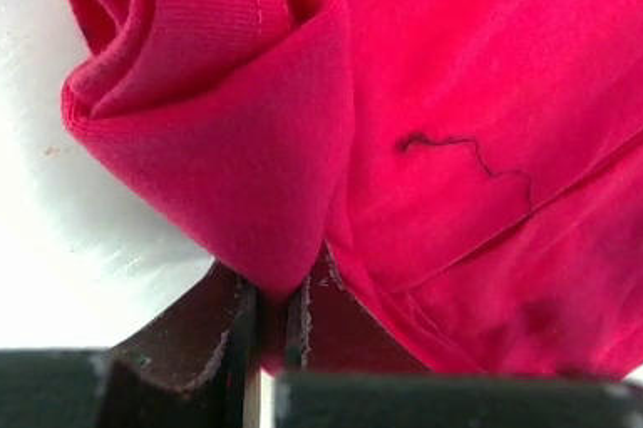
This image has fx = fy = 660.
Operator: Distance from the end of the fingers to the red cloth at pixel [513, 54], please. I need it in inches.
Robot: roughly 2.6 inches
